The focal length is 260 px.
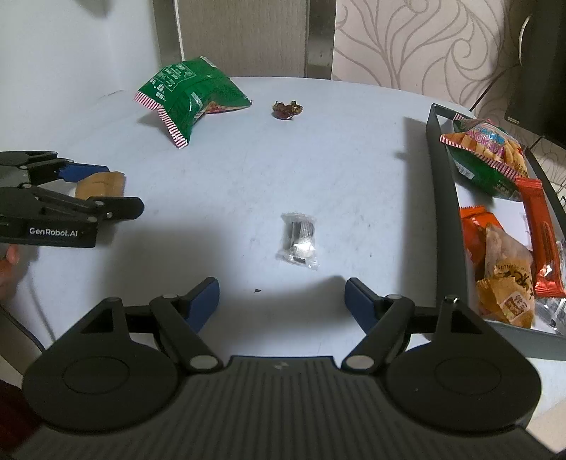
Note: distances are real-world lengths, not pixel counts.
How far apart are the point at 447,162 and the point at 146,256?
25.7 centimetres

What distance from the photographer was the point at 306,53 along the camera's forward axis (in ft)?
1.500

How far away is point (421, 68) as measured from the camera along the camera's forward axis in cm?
47.8

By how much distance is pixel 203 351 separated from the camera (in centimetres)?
6.0

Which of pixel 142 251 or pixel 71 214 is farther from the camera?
pixel 142 251

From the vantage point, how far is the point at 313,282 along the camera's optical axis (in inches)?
6.62

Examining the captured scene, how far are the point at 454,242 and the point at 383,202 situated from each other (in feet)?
0.257

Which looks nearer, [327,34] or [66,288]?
[66,288]

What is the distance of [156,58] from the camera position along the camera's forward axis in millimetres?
525

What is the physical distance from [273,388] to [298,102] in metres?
0.371

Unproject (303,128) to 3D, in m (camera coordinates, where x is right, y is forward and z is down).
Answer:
(0.025, 0.299, -0.110)

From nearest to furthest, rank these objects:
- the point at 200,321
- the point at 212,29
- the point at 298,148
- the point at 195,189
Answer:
the point at 200,321
the point at 195,189
the point at 298,148
the point at 212,29

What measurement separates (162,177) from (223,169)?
0.206 feet

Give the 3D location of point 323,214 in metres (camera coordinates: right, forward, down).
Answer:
(0.032, 0.208, -0.006)

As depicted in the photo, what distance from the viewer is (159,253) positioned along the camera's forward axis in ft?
0.594

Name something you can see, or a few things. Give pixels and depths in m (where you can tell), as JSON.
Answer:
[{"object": "pale round table", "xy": [318, 149], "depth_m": 0.271}, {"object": "dark tray", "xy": [446, 212], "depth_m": 0.180}, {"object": "small clear packet", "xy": [299, 238]}]

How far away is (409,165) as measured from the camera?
0.257 m

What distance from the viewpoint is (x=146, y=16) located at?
1.422 ft
